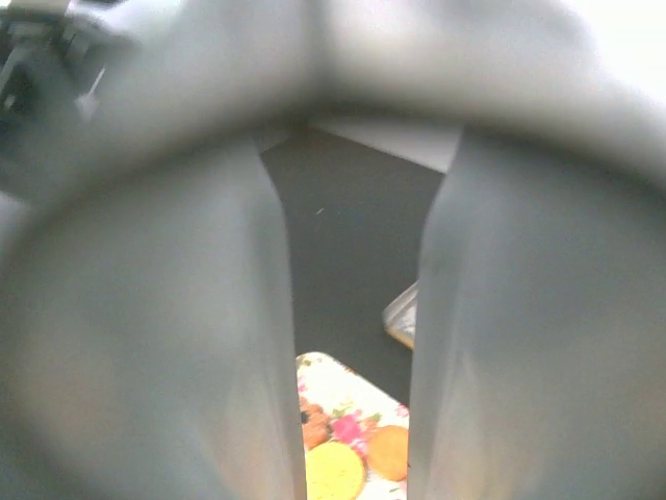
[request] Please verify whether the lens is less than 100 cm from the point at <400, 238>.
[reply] yes
